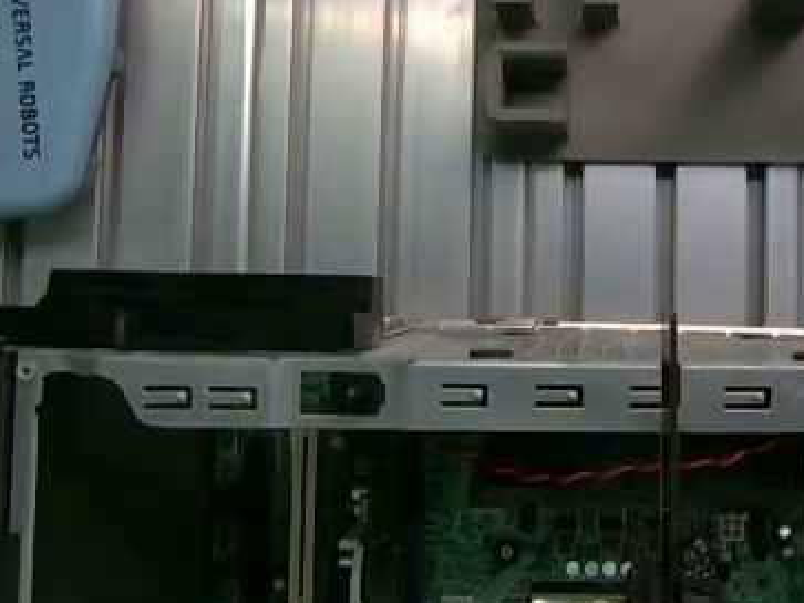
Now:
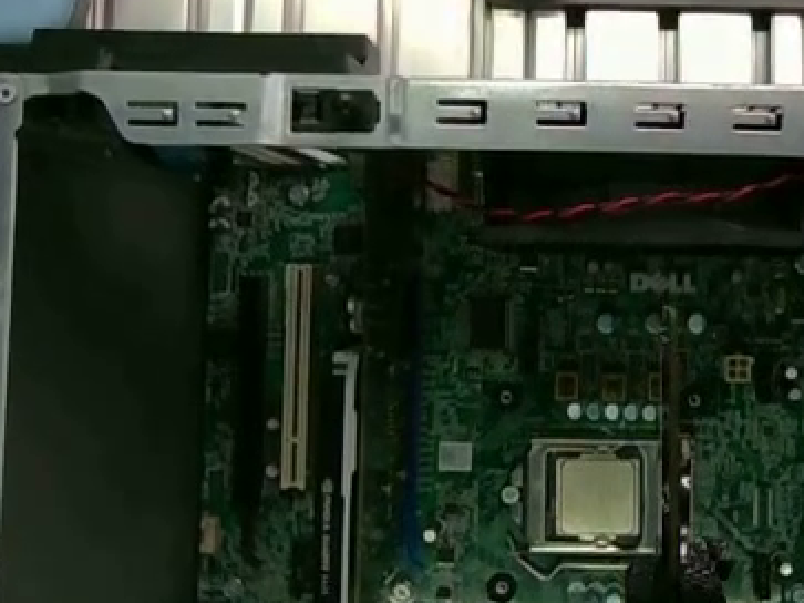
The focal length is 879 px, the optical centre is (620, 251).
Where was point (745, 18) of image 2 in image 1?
[740, 170]
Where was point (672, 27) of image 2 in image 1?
[669, 177]
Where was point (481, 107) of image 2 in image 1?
[482, 390]
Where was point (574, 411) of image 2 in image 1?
[573, 568]
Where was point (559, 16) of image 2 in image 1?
[557, 170]
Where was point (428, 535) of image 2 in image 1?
out of view
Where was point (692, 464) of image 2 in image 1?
out of view
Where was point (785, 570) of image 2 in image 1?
out of view
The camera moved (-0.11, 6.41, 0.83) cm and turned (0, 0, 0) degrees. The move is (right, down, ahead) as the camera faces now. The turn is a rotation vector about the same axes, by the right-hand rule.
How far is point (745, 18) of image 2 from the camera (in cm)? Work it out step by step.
Match in image 1: (740, 170)
Lens distortion: small
With the camera's turn undone = (740, 170) rotated by (0, 0, 0) degrees = (740, 170)
Shift in y = 170 - 18 = 152 px
Pixels from centre = 170 - 251 = -81 px
Depth = (focal length × move down - pixels from centre × move ahead) / shift = (879 × 6.41 - (-81) × 0.83) / 152 = (5634.39 - (-67.23)) / 152 = 5701.62 / 152 = 37.5 cm
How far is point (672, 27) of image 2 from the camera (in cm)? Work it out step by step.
Match in image 1: (669, 177)
Lens distortion: small
With the camera's turn undone = (669, 177) rotated by (0, 0, 0) degrees = (669, 177)
Shift in y = 177 - 27 = 150 px
Pixels from centre = 177 - 251 = -74 px
Depth = (focal length × move down - pixels from centre × move ahead) / shift = (879 × 6.41 - (-74) × 0.83) / 150 = (5634.39 - (-61.42)) / 150 = 5695.81 / 150 = 38.0 cm
